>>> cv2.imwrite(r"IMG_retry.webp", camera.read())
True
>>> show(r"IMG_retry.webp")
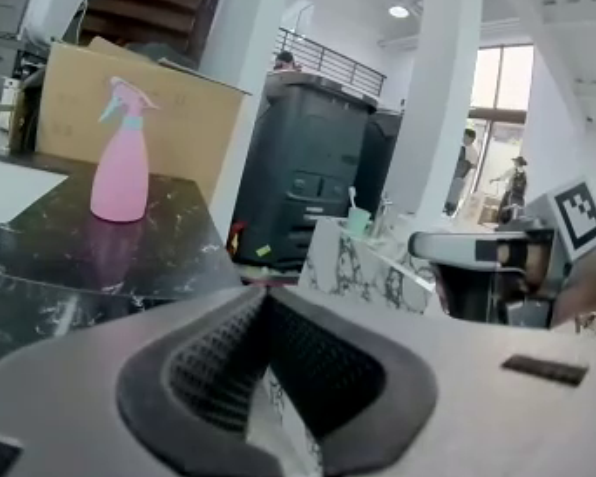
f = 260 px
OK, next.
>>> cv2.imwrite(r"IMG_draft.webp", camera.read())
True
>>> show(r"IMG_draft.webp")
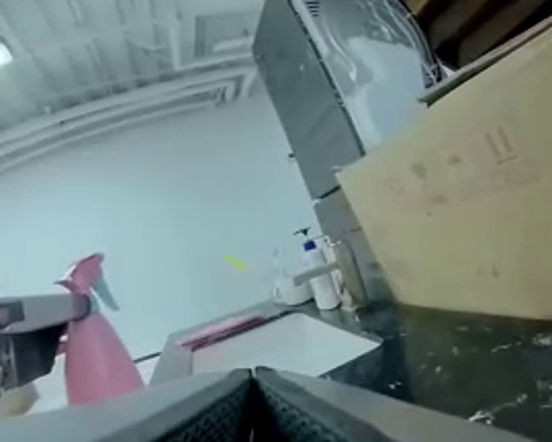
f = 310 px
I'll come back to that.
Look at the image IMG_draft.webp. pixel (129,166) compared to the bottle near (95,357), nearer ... the bottle near (95,357)
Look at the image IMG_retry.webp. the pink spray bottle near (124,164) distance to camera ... 12.3 inches
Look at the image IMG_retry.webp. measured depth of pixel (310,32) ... 185.0 inches
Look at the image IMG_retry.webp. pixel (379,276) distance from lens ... 27.2 inches
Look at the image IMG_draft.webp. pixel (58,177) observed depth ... 98.1 inches
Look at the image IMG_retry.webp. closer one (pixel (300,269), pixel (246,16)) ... pixel (246,16)
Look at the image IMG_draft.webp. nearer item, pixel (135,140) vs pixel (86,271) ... pixel (86,271)
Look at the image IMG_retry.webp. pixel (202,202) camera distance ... 20.7 inches
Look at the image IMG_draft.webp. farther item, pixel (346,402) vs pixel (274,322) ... pixel (274,322)
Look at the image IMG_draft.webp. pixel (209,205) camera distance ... 108.5 inches
